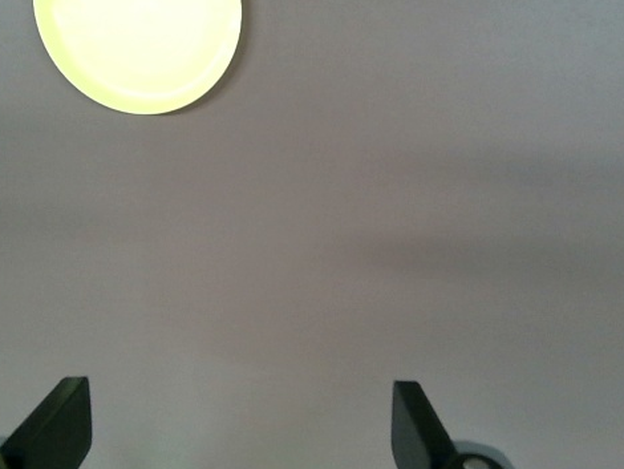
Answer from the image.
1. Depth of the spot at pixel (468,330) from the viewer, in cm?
~58.0 centimetres
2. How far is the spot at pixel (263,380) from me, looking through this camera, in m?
~0.598 metres
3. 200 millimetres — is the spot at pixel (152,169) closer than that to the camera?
no
